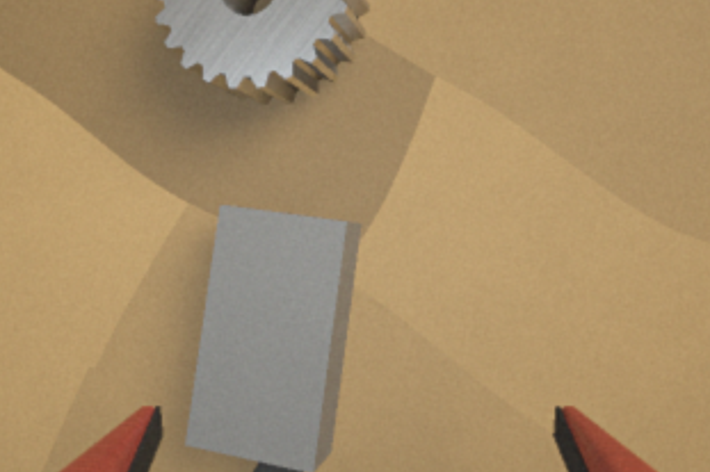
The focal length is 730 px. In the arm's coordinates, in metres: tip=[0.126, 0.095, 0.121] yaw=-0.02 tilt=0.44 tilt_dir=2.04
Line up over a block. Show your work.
Block: pixel (275, 336)
Going straight down, the gripper lands at: (398, 374)
Offset right in the image ≈ -0.026 m
Offset up in the image ≈ 0.010 m
Image right, in the arm's axes = (cos(yaw), sin(yaw)) = (cos(-0.02), sin(-0.02)) = (1.000, -0.020)
Image up, in the arm's axes = (-sin(yaw), cos(yaw)) = (0.020, 1.000)
Move = offset right × image right + offset up × image up = -0.026 × (1.000, -0.020) + 0.010 × (0.020, 1.000) = (-0.026, 0.011) m
Target = tip + move = (0.126, 0.095) + (-0.026, 0.011) = (0.100, 0.106) m
Distance to move = √((-0.026)² + 0.011²) = 0.028 m
Lined up already (within 0.02 m)? 0.028 ≥ 0.02, so no
